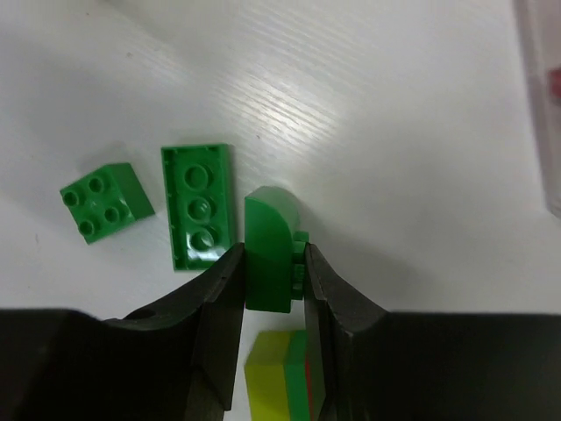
the surface at (346, 167) camera range (cm)	16.7
the surface at (79, 36) camera range (cm)	17.4
the surface at (353, 183) depth (cm)	16.8
the surface at (543, 157) distance from viewpoint (cm)	15.4
the surface at (301, 345) depth (cm)	17.1
